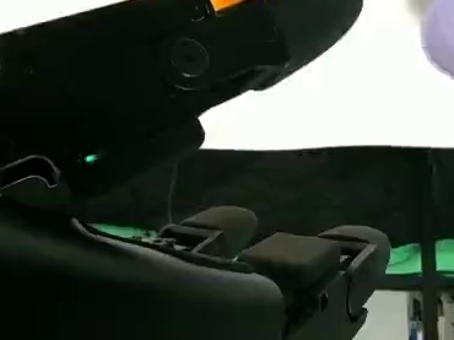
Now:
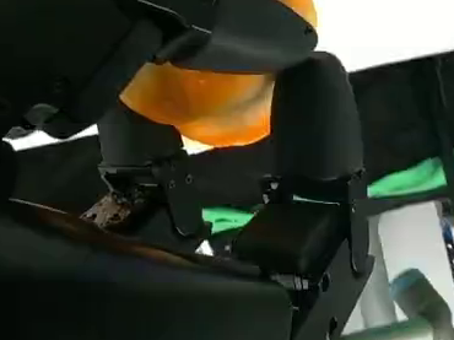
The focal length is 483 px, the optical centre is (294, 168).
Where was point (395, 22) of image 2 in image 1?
[405, 113]
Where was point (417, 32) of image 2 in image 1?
[421, 126]
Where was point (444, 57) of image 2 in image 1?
[442, 156]
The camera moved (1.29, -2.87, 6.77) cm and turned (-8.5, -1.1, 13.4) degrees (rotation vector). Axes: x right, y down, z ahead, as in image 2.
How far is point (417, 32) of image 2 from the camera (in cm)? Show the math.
Match in image 1: (421, 126)
Lens distortion: small
With the camera's turn undone = (421, 126) rotated by (8.5, 1.1, -13.4) degrees = (413, 22)
Parallax in y = 22 - 32 = -10 px
Pixels from centre = 22 - 168 = -146 px
Depth = (focal length * move down - pixels from centre * move ahead) / parallax = (483 * (-2.87) - (-146) * 6.77) / (-10) = (-1386.21 - (-988.42)) / (-10) = -397.79 / (-10) = 39.8 cm
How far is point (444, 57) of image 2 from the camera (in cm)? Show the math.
Match in image 1: (442, 156)
Lens distortion: small
With the camera's turn undone = (442, 156) rotated by (8.5, 1.1, -13.4) degrees = (440, 48)
Parallax in y = 48 - 57 = -9 px, too small to triangulate
Depth ~ 74.5 cm
